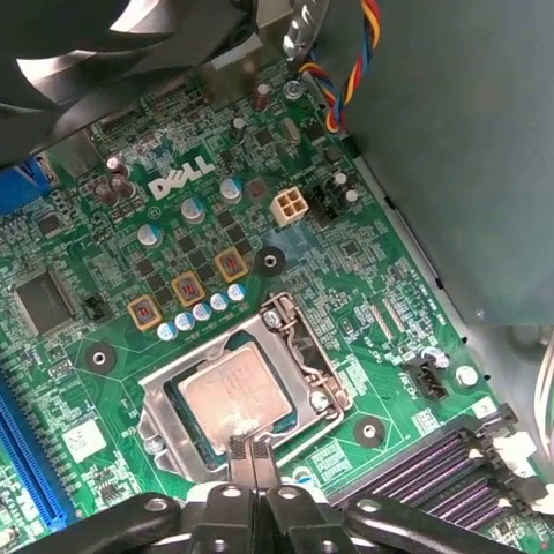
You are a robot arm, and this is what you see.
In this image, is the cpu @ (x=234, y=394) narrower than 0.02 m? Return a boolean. false
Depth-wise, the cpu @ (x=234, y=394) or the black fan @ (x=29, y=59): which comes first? the black fan
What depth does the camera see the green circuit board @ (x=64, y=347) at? 0.173 m
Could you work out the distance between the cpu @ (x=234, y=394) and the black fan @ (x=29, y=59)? 0.121 m
